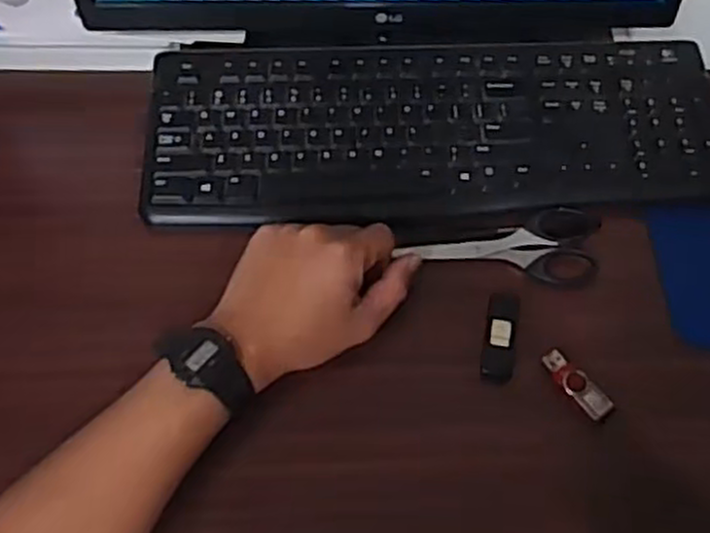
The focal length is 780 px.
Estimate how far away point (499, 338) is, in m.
0.524
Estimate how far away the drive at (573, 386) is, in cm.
50.7
